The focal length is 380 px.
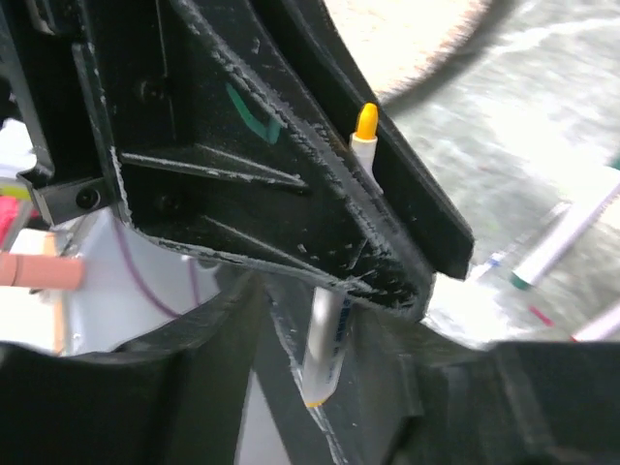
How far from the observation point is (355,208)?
3.15 inches

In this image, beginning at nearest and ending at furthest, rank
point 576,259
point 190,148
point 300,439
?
1. point 190,148
2. point 576,259
3. point 300,439

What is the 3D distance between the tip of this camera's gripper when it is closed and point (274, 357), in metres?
0.26

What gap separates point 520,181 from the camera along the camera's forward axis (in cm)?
27.2

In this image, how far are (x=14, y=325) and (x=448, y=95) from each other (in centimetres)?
262.0

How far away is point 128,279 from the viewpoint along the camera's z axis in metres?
0.63

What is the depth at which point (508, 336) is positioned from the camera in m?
0.26

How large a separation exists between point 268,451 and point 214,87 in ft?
1.23

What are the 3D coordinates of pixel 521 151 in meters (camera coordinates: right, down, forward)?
(0.149, -0.058, 0.275)

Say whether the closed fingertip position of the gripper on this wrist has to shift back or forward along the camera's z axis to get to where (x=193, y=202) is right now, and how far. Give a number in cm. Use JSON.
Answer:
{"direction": "back", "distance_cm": 3.8}

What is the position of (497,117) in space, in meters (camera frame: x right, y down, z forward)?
(0.139, -0.087, 0.291)

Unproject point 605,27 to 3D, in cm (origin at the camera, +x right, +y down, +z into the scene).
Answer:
(19.6, -13.8, 25.6)

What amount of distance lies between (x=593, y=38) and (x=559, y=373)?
0.32m

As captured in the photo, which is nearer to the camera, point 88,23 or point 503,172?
point 88,23

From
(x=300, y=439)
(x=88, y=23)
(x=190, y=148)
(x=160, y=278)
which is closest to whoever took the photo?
(x=88, y=23)

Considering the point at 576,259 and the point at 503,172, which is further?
the point at 503,172

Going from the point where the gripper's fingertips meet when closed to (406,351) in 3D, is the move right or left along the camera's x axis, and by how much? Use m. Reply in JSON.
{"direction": "right", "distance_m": 0.022}

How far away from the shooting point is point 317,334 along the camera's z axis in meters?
0.12

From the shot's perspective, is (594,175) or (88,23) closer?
(88,23)

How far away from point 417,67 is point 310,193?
0.30 metres

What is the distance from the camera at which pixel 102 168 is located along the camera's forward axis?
0.10 meters

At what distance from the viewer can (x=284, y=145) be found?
82 mm

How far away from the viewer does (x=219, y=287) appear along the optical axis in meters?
0.46

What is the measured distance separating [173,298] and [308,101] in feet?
1.66

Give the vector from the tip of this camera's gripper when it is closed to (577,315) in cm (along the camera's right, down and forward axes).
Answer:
(16.8, 3.5, 8.6)

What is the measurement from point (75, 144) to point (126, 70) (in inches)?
1.07

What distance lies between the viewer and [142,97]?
90 mm
